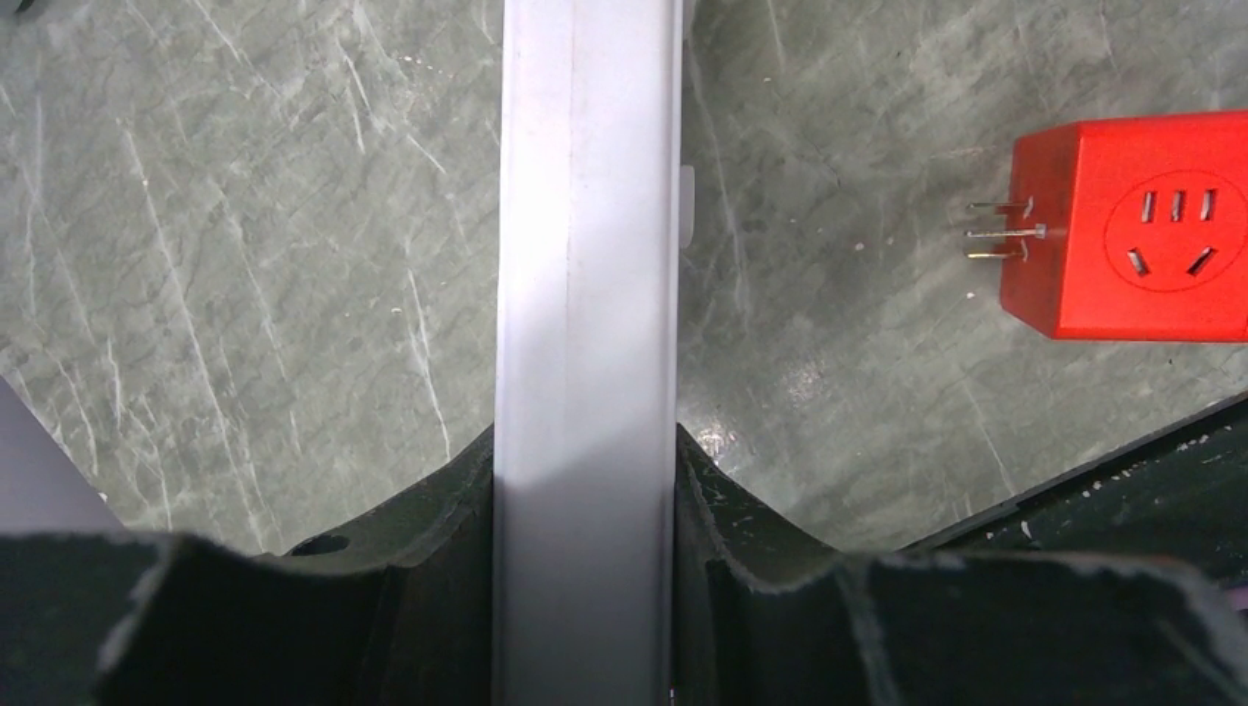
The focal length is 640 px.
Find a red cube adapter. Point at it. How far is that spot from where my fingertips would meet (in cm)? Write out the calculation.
Where the fingertips would meet: pixel (596, 431), depth: about 14.9 cm
Red cube adapter: pixel (1125, 236), depth: about 16.6 cm
Forward = object depth - fingertip depth = 16.6 - 14.9 = 1.7 cm
Right of the fingertips: about 13.9 cm
Down from the fingertips: about -4.9 cm
Total distance = sqrt(forward^2 + right^2 + down^2) = sqrt(1.7^2 + 13.9^2 + (-4.9)^2) = 14.8 cm
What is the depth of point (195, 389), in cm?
28.4
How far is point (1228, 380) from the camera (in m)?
0.228
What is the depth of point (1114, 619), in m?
0.032
